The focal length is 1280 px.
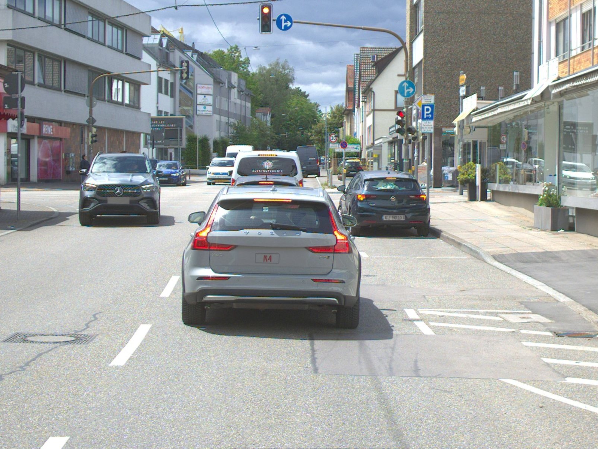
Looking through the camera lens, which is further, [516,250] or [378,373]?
[516,250]

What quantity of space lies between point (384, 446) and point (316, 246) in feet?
17.3

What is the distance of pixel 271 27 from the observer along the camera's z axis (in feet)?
141

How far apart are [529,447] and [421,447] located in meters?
0.67

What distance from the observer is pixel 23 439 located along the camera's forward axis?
7553 millimetres

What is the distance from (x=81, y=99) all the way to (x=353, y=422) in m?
67.8

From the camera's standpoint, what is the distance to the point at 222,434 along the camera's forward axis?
25.5 feet

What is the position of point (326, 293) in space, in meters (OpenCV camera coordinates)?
(0.27, 0.67, 12.57)

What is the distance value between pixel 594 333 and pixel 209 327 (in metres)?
4.12

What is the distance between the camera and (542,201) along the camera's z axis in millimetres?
33447

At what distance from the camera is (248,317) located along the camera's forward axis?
14340 mm

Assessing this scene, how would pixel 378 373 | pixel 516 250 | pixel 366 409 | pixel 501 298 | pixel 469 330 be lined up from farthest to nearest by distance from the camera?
pixel 516 250 → pixel 501 298 → pixel 469 330 → pixel 378 373 → pixel 366 409

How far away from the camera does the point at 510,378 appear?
10371 millimetres

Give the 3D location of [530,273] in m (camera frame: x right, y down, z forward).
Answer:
(3.67, 0.77, 20.28)

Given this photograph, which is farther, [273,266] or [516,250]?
[516,250]

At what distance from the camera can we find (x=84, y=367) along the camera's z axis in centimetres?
1042

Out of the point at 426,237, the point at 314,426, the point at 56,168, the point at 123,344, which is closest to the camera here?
the point at 314,426

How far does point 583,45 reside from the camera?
39097 millimetres

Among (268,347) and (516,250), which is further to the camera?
(516,250)

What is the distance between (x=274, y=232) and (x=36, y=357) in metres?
2.80

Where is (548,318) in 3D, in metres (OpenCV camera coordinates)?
(2.89, 1.09, 14.82)

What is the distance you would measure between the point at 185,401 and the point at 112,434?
121 cm

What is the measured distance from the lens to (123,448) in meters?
7.31
